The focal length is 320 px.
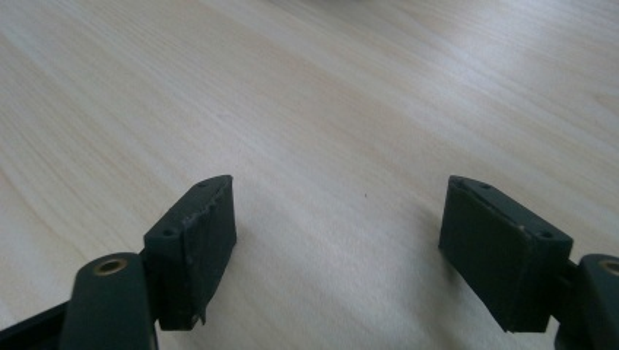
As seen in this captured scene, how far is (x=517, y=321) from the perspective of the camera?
0.065 meters

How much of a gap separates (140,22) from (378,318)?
17.6 centimetres

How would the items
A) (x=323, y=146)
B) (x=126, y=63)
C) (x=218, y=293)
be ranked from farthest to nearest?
1. (x=126, y=63)
2. (x=323, y=146)
3. (x=218, y=293)

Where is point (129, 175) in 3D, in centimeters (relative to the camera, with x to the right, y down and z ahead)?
(-6.8, 0.0, 12.0)

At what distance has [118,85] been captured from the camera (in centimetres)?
14.2

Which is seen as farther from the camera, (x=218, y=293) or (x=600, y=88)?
(x=600, y=88)

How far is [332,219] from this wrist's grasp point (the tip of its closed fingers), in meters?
0.009

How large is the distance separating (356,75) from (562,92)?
9.0 centimetres

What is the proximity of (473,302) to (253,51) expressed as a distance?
137mm

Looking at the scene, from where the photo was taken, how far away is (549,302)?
0.063m

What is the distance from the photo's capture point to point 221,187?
3.28 inches

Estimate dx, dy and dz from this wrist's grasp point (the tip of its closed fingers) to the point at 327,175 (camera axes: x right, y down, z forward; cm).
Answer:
(-0.2, -0.6, 0.7)

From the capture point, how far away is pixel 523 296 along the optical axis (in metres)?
0.063

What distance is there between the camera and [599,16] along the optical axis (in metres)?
0.161

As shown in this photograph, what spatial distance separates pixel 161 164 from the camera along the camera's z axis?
0.122m

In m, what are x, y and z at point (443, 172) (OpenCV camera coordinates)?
(0.051, -0.001, 0.119)

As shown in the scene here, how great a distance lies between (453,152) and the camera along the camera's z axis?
12.4 cm

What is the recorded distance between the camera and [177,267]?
0.063 metres

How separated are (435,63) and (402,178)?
0.212ft

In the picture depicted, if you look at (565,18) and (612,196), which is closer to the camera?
(612,196)

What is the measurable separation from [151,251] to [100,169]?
0.260 ft

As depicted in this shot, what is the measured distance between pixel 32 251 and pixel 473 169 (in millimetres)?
159

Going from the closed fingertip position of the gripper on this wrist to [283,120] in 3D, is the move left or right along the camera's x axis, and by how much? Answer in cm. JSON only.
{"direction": "left", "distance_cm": 1.9}

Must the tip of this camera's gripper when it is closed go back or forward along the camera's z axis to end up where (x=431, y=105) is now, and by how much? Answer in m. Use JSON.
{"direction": "forward", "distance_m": 0.022}

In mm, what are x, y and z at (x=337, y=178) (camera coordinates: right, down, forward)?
(11, 1, 119)

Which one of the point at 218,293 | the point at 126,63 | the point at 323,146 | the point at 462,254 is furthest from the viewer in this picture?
the point at 126,63

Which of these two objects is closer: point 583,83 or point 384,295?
point 384,295
